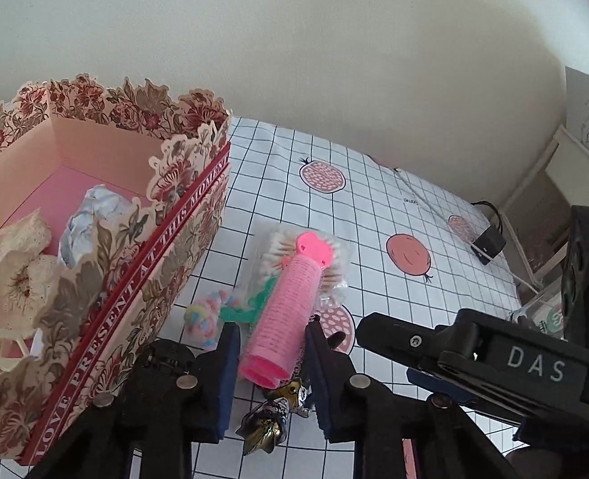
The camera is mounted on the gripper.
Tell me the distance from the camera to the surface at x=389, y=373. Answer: 0.208 metres.
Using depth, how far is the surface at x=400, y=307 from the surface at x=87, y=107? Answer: 0.365 metres.
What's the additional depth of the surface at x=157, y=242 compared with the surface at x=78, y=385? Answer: 0.049 metres.
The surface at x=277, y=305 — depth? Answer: 0.129 metres.
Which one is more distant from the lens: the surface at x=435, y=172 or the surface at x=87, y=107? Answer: The surface at x=435, y=172.
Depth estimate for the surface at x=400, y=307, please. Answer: 0.259 metres.
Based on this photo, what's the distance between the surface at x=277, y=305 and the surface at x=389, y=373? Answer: 0.147 metres.
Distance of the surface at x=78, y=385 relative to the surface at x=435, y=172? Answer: 0.619 metres.
